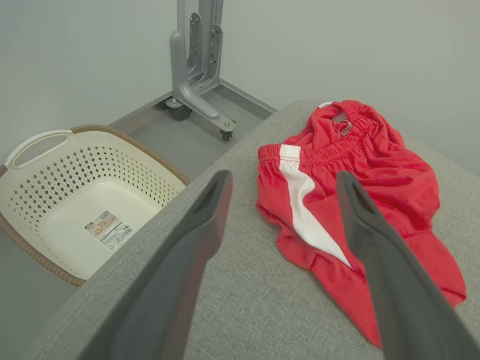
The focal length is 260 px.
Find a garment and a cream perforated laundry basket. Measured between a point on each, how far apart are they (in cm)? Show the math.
Garment: pixel (397, 189), depth ≈ 23.8 cm
Cream perforated laundry basket: pixel (76, 195), depth ≈ 53.7 cm
Difference across the image ≈ 53.7 cm
Depth difference = 53.7 - 23.8 = 29.9 cm
Total distance = √(difference across the image² + depth difference²) = √(53.7² + 29.9²) = 61.5 cm
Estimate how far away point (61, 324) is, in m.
0.171
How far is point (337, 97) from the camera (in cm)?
69.4
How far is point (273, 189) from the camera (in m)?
0.233
